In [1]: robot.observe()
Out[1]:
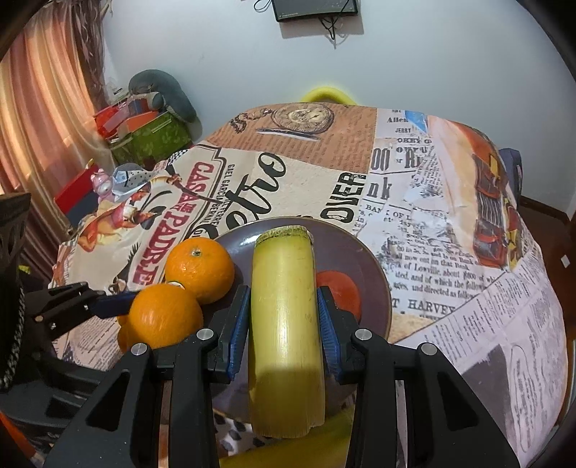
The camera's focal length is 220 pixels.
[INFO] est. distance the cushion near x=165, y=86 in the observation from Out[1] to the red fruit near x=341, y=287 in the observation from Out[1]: 1559 mm
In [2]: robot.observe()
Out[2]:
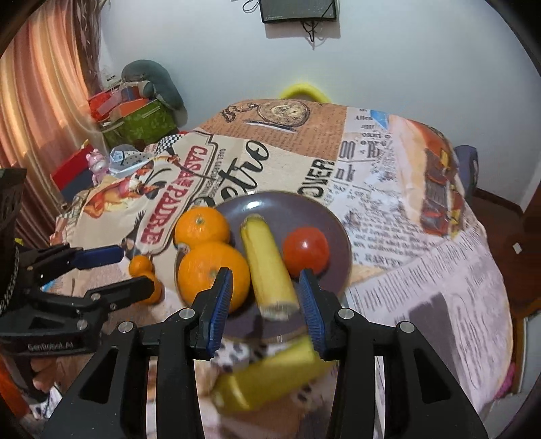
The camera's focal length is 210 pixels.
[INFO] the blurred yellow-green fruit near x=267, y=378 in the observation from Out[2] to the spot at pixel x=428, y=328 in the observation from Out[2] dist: 168 mm
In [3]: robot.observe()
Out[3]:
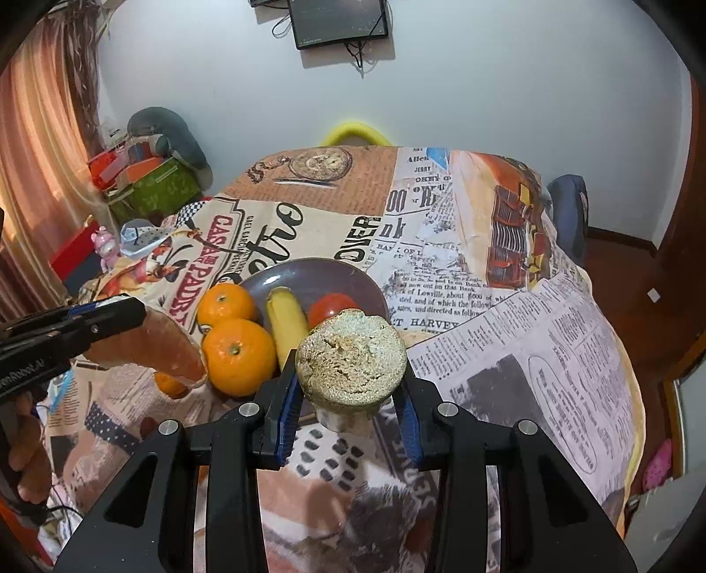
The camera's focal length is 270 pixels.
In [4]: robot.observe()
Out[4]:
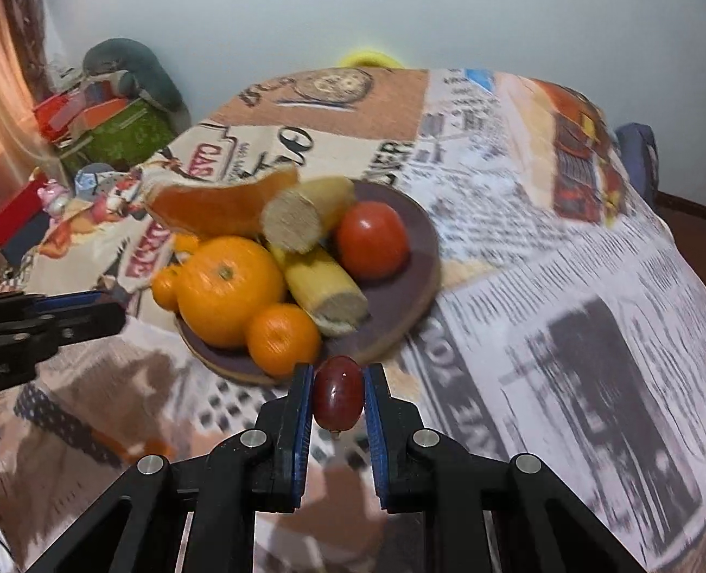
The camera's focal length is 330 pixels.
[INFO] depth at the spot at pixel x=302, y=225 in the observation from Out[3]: 435 mm
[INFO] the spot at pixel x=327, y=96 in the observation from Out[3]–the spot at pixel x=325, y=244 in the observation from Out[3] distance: 1033 mm
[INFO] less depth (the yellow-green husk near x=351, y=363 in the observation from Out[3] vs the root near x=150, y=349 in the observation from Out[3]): the yellow-green husk
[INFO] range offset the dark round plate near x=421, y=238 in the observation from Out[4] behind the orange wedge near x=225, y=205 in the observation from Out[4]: 40 mm
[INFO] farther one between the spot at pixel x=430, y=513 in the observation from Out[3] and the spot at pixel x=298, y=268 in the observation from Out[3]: the spot at pixel x=298, y=268 in the observation from Out[3]
